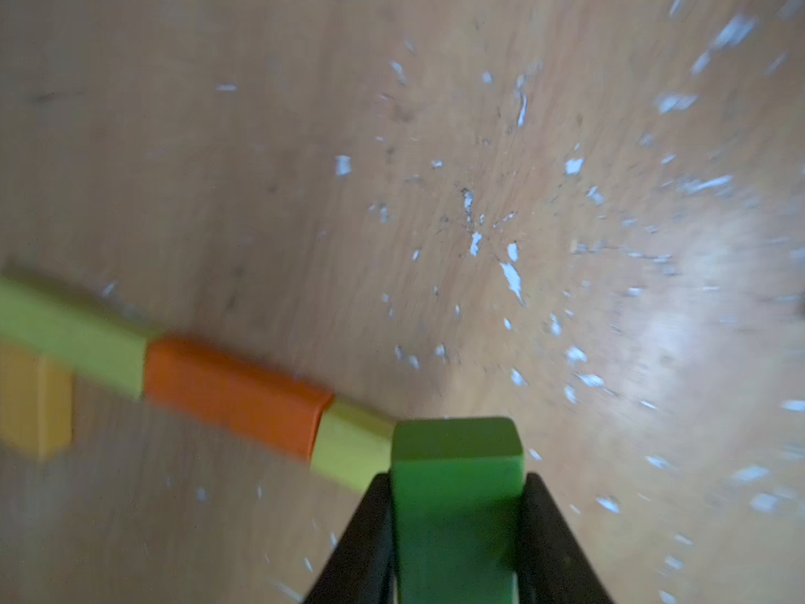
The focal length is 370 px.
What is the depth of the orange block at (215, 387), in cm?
16.9
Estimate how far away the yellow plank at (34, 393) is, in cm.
18.7
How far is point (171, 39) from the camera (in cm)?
14.3
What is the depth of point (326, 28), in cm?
13.4
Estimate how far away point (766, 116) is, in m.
0.121
